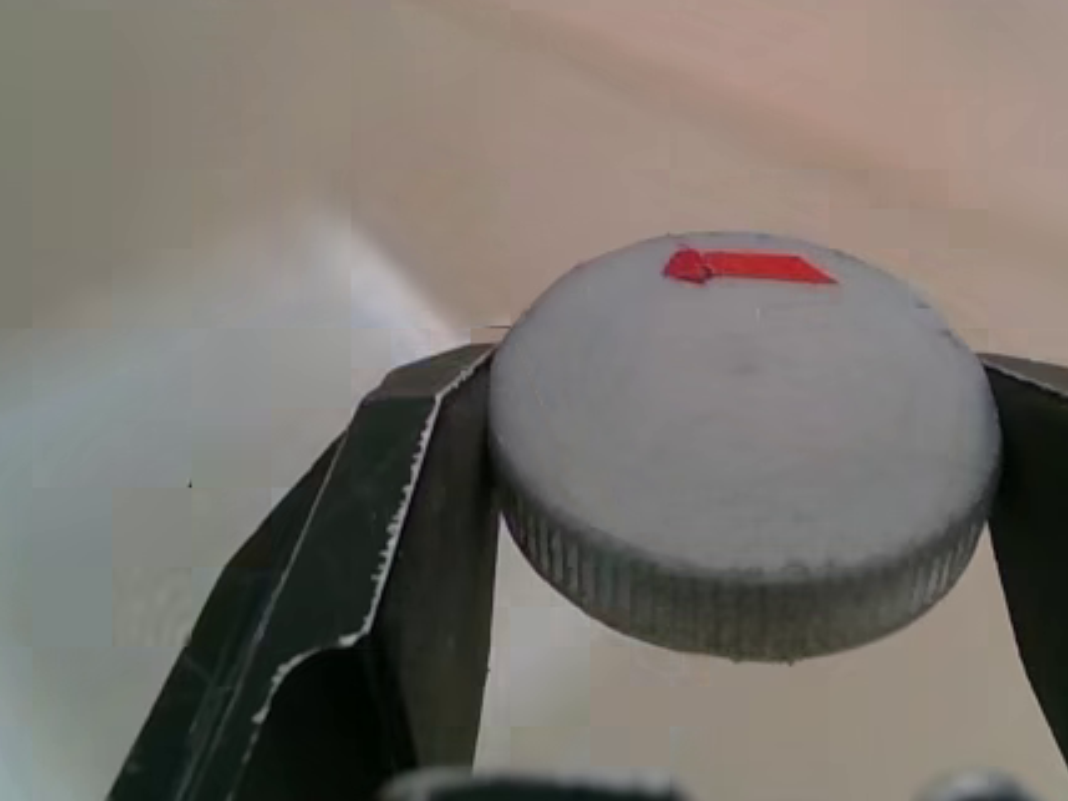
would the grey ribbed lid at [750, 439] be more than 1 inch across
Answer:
yes
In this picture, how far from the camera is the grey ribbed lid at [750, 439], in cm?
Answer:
8.3 centimetres
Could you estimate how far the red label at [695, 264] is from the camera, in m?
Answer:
0.104 metres
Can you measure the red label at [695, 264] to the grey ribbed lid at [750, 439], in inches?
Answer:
1.0 inches
